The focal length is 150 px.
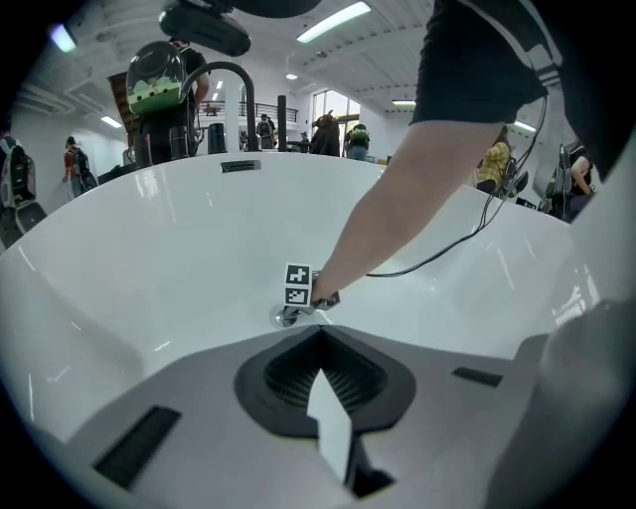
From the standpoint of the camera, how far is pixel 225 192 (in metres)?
0.37

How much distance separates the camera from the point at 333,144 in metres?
1.22

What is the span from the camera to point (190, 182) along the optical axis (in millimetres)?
305

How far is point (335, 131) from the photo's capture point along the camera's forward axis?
1.17 m

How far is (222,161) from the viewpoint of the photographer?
1.088 ft

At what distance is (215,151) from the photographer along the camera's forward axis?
6.424 ft

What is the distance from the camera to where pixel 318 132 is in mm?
1273
